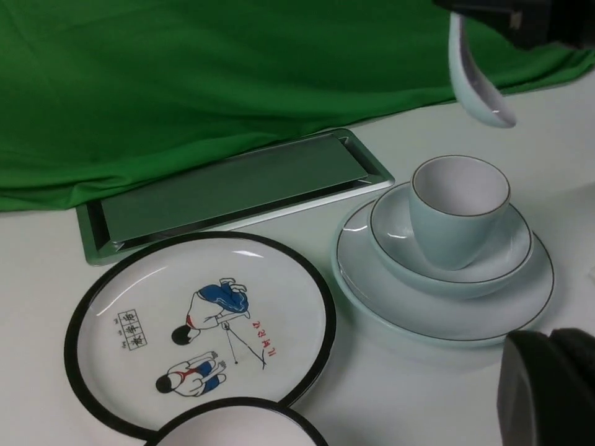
The spoon at pixel (476, 93) has a depth from the camera of twenty-seven centimetres.
The distance from the camera to the surface at (344, 384) exceeds that to the surface at (543, 371) by twenty-nine centimetres.
The surface at (497, 363) sits forty centimetres from the camera.
In camera coordinates, the surface at (239, 245) has a depth of forty-seven centimetres.
The surface at (277, 354) appears at a camera distance of forty centimetres.
